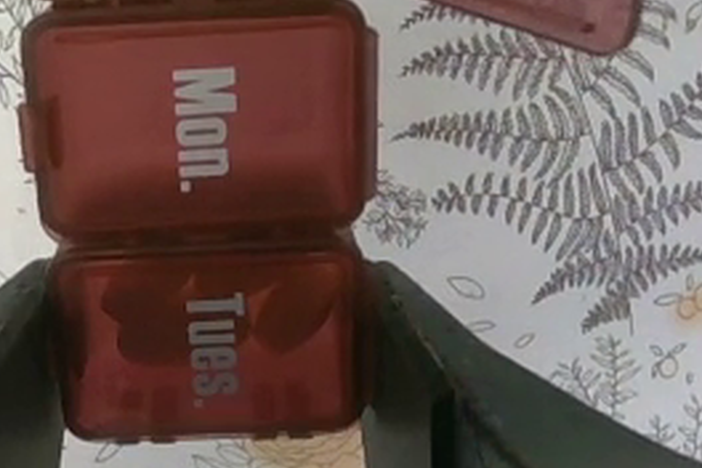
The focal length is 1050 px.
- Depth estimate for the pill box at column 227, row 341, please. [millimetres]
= 126
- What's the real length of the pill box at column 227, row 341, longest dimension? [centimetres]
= 3.7
